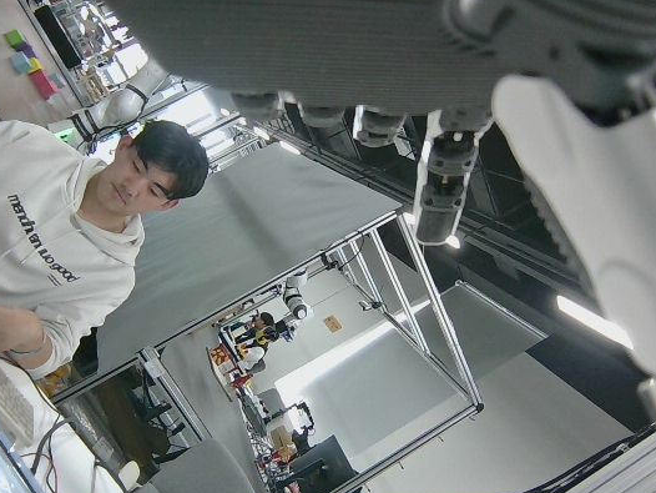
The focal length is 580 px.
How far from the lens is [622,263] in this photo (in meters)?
0.09

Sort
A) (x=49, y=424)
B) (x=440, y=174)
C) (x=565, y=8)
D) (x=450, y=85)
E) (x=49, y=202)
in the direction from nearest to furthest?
(x=565, y=8), (x=450, y=85), (x=440, y=174), (x=49, y=424), (x=49, y=202)

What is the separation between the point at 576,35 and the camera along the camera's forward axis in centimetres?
7.4

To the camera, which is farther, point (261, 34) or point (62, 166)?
point (62, 166)

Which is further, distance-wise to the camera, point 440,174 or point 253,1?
point 440,174

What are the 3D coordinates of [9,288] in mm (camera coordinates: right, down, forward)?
(-718, 96, 1299)

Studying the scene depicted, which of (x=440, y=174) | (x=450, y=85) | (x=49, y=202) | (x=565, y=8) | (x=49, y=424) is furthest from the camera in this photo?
(x=49, y=202)

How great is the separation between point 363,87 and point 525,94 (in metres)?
0.03

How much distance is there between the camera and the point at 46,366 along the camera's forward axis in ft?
3.98

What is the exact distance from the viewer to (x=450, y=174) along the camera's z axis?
0.664ft

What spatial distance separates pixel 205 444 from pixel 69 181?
42.03 inches

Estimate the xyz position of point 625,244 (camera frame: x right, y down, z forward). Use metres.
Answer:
(0.046, 0.000, 0.089)

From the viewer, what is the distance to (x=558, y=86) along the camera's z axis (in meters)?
0.08

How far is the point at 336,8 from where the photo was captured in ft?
0.27

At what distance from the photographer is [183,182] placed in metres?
1.36

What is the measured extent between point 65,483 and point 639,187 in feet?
3.91

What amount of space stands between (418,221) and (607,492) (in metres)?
0.66

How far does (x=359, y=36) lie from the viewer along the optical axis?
0.283 ft

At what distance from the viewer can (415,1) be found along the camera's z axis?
0.08m

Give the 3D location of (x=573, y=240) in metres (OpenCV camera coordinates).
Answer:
(0.042, -0.001, 0.098)

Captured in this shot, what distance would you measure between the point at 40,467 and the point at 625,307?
3.677ft

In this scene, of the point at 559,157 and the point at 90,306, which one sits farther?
the point at 90,306

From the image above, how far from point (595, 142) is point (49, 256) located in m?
1.41
